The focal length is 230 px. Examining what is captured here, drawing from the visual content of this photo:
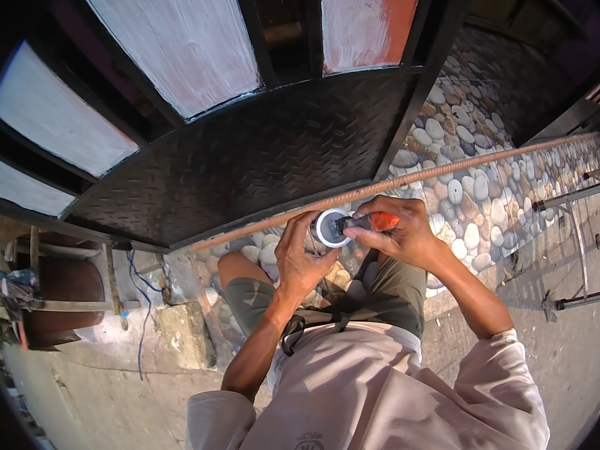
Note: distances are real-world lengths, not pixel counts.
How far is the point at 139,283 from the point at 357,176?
101.0cm

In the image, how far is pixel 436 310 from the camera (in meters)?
0.665

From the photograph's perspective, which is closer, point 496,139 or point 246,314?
point 246,314

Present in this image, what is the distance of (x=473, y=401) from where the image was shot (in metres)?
0.156

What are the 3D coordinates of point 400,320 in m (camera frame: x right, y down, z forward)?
(0.227, 0.221, 0.462)

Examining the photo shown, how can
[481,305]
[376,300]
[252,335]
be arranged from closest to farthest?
[481,305]
[252,335]
[376,300]

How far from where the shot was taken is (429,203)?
0.672 metres

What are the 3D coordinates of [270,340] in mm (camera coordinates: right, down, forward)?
(-50, 180, 330)

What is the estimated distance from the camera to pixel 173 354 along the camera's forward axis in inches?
26.43

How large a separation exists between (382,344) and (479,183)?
70.1cm

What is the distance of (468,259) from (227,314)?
0.861 metres

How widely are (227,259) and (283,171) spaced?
12.36 inches

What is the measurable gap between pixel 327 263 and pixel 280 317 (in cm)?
11.1

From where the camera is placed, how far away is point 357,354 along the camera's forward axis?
0.326 metres

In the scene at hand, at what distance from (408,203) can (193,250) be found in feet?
2.216

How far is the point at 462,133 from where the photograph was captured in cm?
66.7

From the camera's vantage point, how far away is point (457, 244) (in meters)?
0.662

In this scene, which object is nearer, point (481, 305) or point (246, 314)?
point (481, 305)

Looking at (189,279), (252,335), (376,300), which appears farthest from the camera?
(189,279)

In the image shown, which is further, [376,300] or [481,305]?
[376,300]

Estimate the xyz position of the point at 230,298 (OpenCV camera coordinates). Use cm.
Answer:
(-19.0, 19.3, 57.7)

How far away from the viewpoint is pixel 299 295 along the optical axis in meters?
0.339

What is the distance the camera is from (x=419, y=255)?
237mm
